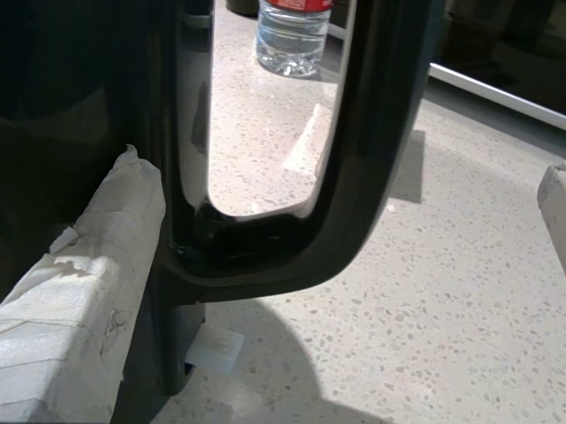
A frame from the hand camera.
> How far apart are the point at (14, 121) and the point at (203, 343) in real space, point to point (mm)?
147 mm.
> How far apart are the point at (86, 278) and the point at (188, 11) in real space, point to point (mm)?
60 mm.
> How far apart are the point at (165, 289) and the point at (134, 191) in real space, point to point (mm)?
50 mm.
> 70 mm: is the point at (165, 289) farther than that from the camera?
Yes.
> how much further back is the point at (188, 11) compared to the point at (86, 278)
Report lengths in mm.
25 mm.
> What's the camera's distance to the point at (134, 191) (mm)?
107 mm.
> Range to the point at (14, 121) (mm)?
104 mm.
